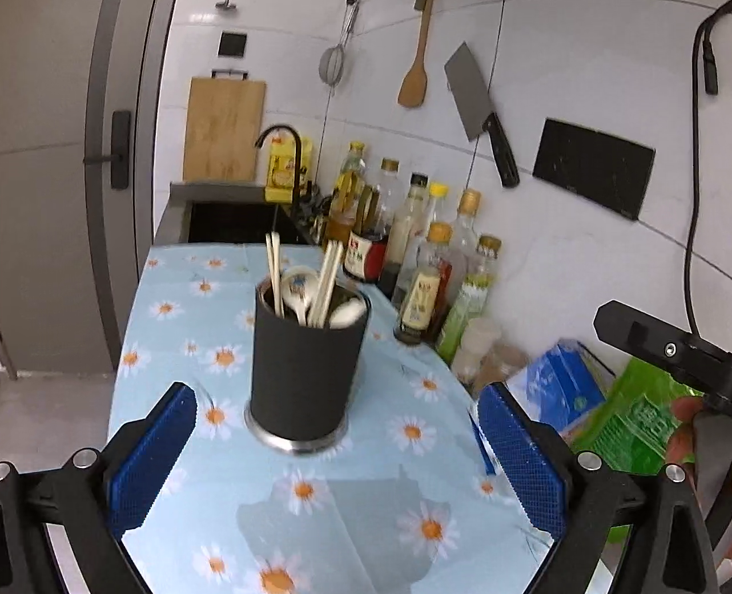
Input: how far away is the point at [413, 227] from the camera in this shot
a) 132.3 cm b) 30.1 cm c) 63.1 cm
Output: c
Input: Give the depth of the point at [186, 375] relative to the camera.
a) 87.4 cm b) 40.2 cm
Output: b
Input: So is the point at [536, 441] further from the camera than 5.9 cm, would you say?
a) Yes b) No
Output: a
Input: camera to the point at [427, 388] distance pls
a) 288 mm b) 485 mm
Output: b
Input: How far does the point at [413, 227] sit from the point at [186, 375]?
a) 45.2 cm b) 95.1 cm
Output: a
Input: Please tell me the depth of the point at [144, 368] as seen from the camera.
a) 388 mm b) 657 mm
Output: a
